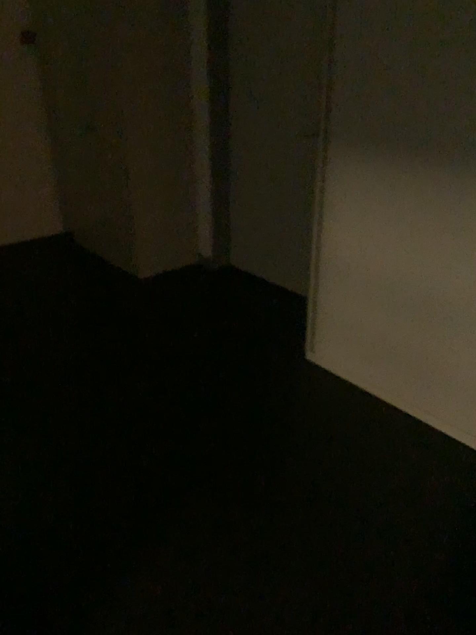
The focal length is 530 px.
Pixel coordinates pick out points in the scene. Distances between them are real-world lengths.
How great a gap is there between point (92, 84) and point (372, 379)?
8.35 ft

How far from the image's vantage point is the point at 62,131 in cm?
403

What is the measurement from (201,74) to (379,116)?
174 cm

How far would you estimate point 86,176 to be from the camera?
388 cm

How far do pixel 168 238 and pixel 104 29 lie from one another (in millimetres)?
1338

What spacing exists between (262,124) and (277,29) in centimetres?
52

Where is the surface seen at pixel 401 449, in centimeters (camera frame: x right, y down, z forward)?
(65, 55, 211)

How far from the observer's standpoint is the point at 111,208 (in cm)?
372

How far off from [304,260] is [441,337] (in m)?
1.38

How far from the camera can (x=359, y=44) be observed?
2.00 meters

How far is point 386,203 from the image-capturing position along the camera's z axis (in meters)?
2.09

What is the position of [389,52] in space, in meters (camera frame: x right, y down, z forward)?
(0.54, -0.92, 1.91)

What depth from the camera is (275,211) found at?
3.40 metres

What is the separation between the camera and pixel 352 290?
2381 mm

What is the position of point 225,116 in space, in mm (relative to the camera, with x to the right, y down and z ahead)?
(-74, -1257, 3463)

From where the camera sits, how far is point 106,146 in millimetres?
3520

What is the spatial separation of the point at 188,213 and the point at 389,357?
2.00 meters

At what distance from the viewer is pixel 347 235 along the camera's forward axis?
2.31 meters
